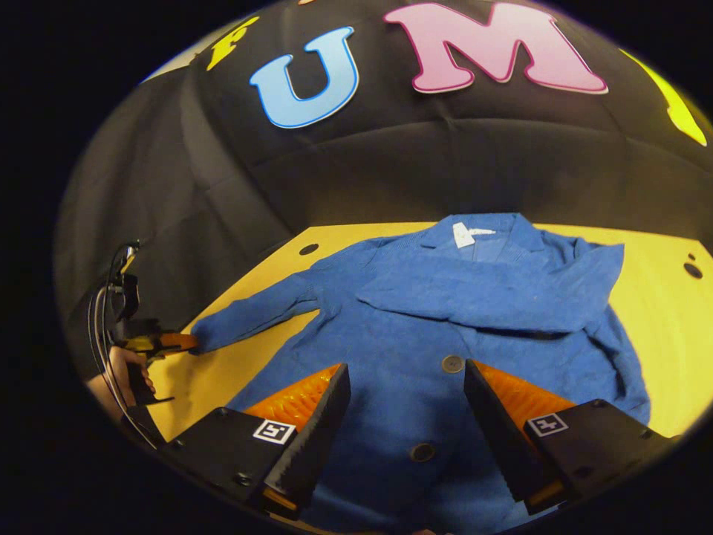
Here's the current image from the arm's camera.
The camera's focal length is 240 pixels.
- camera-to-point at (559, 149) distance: 246 millimetres
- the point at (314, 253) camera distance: 574 millimetres
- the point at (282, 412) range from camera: 85 millimetres
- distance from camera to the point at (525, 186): 341 millimetres
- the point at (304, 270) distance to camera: 481 millimetres
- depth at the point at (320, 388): 111 millimetres
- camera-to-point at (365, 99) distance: 371 millimetres
